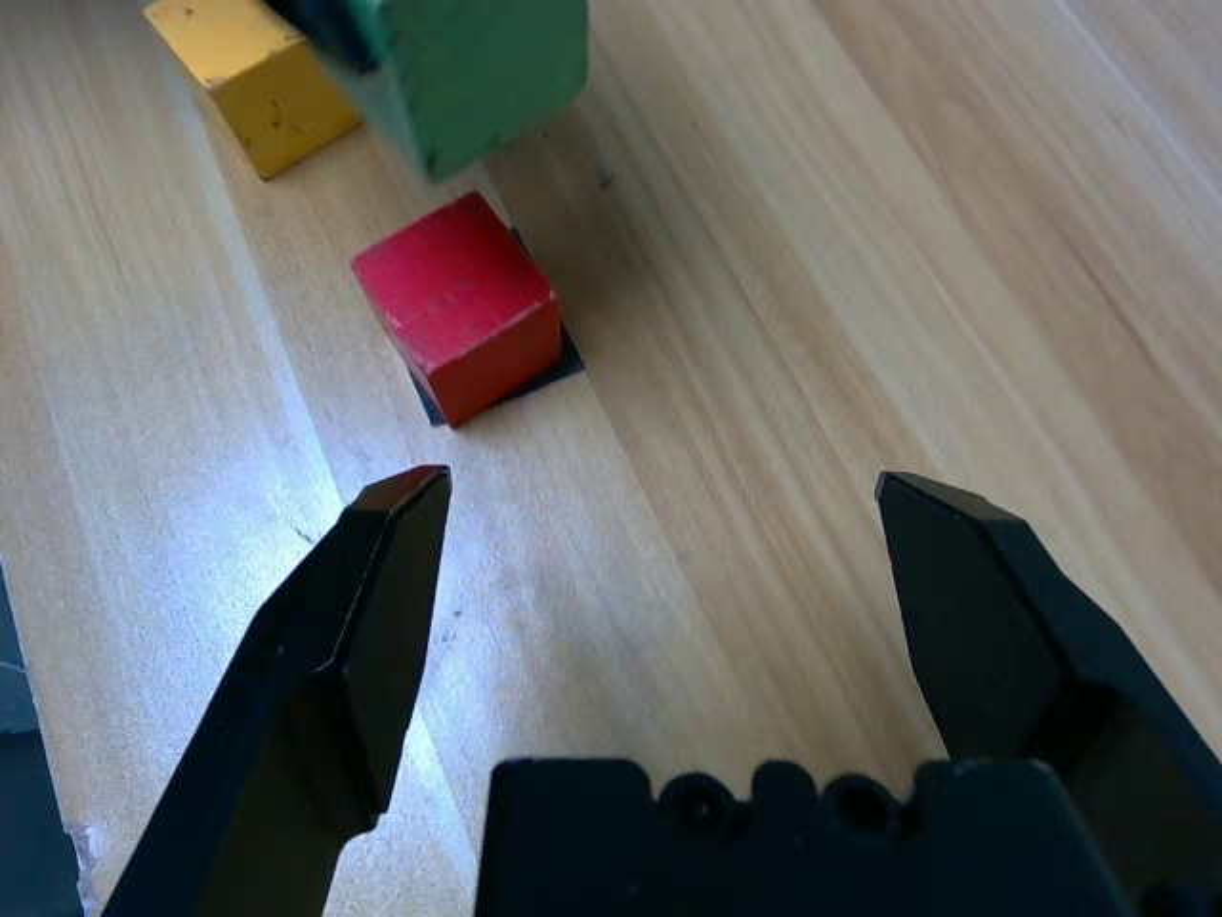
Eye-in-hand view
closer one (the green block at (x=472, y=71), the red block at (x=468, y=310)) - the green block
